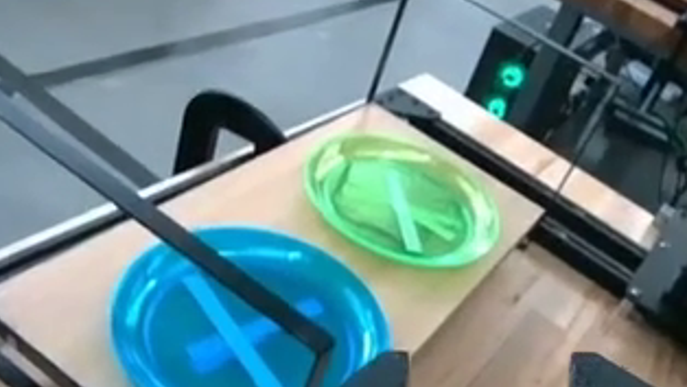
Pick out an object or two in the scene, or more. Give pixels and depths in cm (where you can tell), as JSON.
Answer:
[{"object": "shelf", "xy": [57, 300], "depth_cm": 41.1}, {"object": "shelved blue plate", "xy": [248, 326]}]

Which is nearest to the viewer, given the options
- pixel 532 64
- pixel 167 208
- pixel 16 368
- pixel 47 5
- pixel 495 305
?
pixel 16 368

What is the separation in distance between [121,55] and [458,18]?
1.735 m

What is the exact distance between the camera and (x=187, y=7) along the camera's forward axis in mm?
2798

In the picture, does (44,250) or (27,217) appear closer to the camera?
(44,250)

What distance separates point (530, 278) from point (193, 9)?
94.93 inches

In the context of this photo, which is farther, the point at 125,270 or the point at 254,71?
the point at 254,71

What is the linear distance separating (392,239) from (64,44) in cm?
208.6

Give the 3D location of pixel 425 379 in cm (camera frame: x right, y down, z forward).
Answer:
(5.9, 13.3, 49.4)

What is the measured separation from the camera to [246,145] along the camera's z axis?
2.123ft

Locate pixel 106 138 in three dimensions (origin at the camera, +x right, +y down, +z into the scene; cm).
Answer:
(-62.8, -14.1, 201.9)

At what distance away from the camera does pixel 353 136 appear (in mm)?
613

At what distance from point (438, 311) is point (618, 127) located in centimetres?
229.9

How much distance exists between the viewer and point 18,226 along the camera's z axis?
66.35 inches

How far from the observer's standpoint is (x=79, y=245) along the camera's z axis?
45.0 centimetres

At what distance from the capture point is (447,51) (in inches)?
124.62

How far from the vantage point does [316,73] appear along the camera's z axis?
2.675m

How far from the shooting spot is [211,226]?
46.5 cm
